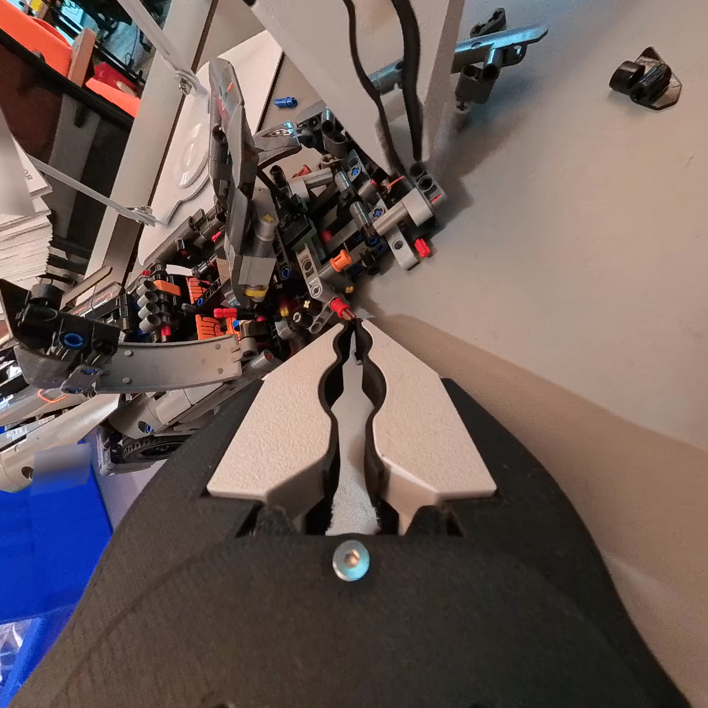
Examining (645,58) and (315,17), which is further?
(645,58)

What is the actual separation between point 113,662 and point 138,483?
278mm

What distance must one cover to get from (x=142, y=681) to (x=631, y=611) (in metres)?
0.124

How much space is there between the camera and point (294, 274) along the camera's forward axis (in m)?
0.146

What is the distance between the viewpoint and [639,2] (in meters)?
0.112

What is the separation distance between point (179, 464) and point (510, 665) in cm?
7.0

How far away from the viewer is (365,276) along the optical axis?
0.529ft

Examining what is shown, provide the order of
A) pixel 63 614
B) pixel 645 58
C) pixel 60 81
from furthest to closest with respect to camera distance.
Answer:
pixel 60 81
pixel 63 614
pixel 645 58

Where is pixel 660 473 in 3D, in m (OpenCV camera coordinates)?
(0.092, 0.036, 0.089)

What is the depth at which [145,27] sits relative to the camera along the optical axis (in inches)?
9.64

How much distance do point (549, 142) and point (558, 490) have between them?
13.4cm

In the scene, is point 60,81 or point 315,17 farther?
point 60,81

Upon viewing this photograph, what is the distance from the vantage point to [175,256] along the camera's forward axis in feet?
0.637

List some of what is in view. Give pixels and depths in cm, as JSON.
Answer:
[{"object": "red pin", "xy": [341, 306], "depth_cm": 14.1}, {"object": "blue bin", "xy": [46, 536], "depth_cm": 23.5}, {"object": "pale table", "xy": [574, 237], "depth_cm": 11.1}]

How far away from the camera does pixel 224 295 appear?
15.9 centimetres

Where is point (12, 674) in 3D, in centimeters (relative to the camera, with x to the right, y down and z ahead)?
(-23.2, 21.8, 20.2)

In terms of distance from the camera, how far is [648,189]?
3.99 inches

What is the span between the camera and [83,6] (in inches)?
107.46
